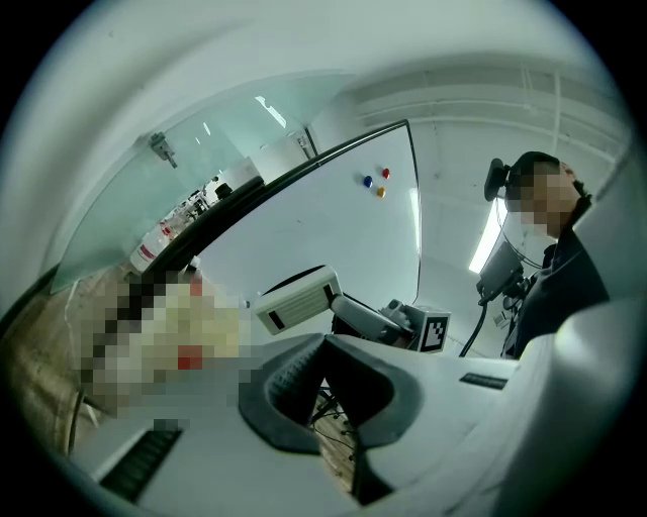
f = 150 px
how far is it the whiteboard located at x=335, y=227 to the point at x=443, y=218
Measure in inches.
About 114.0 inches.
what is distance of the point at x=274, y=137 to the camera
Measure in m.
About 1.257 meters.
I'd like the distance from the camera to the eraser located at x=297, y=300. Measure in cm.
About 17.6 centimeters.
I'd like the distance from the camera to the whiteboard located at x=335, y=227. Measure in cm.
About 33.7 centimeters.
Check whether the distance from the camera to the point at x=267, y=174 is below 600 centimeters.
Yes.
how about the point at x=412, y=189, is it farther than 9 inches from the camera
Yes.
